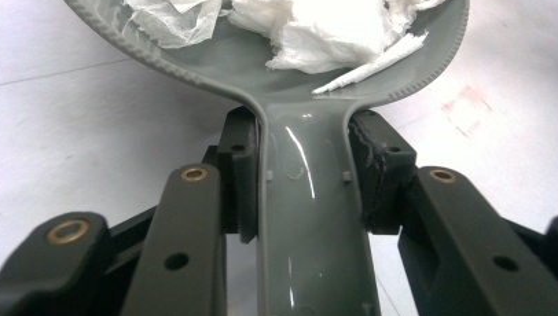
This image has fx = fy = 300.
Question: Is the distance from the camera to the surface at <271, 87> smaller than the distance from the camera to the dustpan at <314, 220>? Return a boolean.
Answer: False

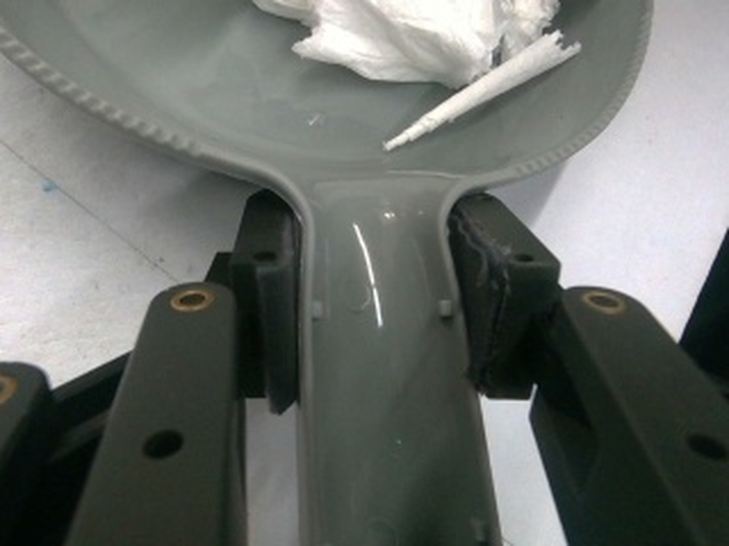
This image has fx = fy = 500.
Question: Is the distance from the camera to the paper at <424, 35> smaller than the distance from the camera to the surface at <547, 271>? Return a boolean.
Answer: False

